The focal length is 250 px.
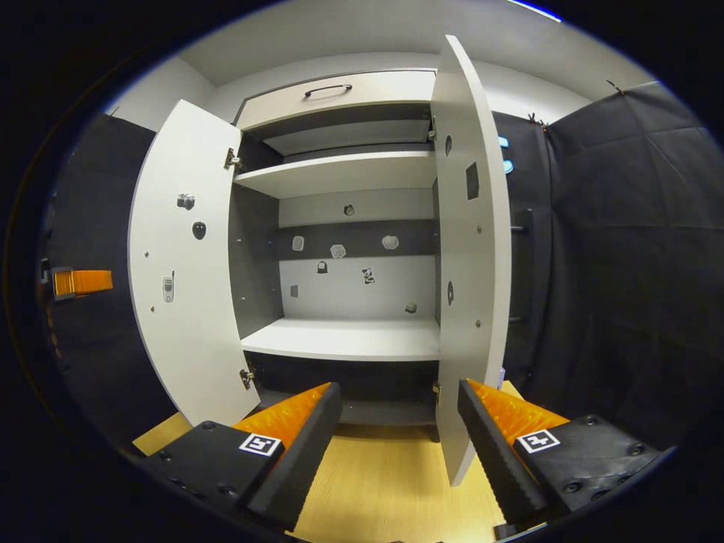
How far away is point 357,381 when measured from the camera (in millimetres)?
646

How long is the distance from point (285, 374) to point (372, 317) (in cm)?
35.6

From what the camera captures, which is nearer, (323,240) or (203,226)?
(203,226)

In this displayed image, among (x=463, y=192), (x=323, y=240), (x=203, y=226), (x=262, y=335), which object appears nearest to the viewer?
(x=463, y=192)

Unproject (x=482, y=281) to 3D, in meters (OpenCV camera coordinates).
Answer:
(0.104, 0.010, 0.191)

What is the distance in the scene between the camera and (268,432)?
8.3 cm

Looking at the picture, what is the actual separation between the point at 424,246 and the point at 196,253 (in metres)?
0.578

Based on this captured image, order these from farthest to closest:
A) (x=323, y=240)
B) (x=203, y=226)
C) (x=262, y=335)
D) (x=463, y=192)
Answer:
(x=323, y=240)
(x=262, y=335)
(x=203, y=226)
(x=463, y=192)

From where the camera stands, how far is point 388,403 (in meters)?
0.529

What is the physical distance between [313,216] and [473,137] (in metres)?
0.600

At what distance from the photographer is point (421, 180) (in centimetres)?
58.8

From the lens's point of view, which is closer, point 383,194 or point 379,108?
point 379,108

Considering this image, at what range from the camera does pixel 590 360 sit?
529mm

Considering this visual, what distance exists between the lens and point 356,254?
27.61 inches

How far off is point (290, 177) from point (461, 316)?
52.0 centimetres

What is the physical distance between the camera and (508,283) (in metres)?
0.160

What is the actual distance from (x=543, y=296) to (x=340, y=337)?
0.888 m

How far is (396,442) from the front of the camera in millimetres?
461

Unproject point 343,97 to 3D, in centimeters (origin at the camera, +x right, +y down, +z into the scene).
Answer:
(-6.2, -44.2, 40.9)

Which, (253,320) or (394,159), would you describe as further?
(253,320)

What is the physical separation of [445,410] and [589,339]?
2.404 ft

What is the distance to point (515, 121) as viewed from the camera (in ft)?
2.610

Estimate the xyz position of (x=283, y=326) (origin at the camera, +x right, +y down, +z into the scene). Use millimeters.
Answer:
(-234, 177, 663)
